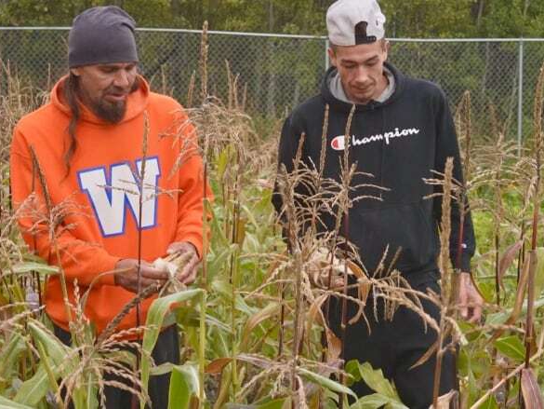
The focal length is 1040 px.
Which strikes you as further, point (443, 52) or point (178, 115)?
point (443, 52)

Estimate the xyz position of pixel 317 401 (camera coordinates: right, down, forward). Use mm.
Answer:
(115, 496, 2629)

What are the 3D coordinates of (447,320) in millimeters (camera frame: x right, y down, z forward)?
(299, 198, 1774)

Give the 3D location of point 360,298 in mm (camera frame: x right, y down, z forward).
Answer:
(251, 267, 2956)

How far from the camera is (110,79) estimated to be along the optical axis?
3.28m

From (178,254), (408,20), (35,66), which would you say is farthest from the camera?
(408,20)

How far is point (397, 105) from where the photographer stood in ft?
11.4

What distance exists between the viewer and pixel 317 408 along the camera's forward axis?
2.63 m

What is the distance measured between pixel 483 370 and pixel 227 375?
78 cm

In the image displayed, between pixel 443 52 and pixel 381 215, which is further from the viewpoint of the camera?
pixel 443 52

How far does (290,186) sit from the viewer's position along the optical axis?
1988 mm

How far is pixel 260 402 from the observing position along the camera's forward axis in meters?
2.69

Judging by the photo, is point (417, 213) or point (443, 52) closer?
point (417, 213)

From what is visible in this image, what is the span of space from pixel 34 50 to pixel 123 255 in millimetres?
9557

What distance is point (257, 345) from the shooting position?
10.8 feet

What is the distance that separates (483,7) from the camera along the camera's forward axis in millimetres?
24661

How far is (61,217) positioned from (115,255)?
55 centimetres

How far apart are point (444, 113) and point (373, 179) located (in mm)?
329

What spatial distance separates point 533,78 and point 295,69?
3.27m

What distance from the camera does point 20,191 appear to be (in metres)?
3.23

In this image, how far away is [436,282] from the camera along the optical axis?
3.49 meters

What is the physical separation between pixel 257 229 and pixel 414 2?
56.8 ft

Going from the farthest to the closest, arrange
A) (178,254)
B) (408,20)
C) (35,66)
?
(408,20) → (35,66) → (178,254)
